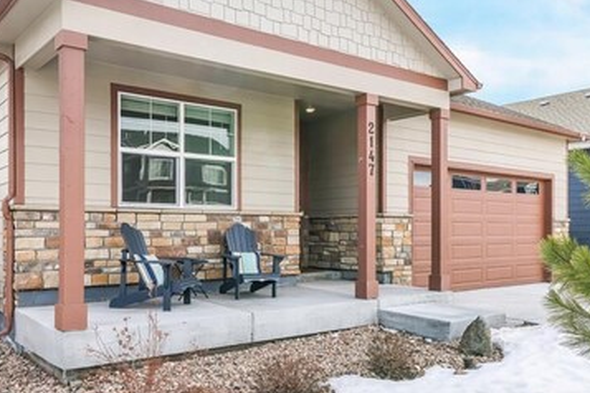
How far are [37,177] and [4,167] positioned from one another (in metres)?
0.62

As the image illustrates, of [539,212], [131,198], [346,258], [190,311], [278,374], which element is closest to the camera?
[278,374]

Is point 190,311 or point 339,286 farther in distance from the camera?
point 339,286

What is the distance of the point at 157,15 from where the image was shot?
5.22 meters

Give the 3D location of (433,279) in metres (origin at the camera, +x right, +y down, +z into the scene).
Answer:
(1.91, 1.15, 7.16)

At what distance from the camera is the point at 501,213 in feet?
32.6

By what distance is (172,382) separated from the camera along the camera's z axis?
4.04 metres

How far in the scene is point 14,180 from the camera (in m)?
5.67

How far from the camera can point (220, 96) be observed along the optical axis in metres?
7.12

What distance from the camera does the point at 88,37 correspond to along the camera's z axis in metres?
4.84

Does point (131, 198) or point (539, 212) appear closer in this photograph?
point (131, 198)

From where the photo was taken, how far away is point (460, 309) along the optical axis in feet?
20.5

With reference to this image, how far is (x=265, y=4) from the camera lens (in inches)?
236

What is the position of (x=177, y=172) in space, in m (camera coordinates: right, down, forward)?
(-1.46, -0.28, 6.76)

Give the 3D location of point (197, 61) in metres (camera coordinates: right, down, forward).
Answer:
(-0.97, -1.33, 5.49)

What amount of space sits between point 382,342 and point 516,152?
21.7 feet

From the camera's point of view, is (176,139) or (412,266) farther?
(412,266)

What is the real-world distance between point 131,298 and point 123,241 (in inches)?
40.0

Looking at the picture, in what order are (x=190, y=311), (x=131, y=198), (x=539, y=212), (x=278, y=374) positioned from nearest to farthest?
(x=278, y=374) → (x=190, y=311) → (x=131, y=198) → (x=539, y=212)

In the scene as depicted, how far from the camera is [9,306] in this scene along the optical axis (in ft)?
18.4

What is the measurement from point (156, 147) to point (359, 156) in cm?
249

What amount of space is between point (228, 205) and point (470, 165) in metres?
4.63

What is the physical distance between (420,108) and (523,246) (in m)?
4.56
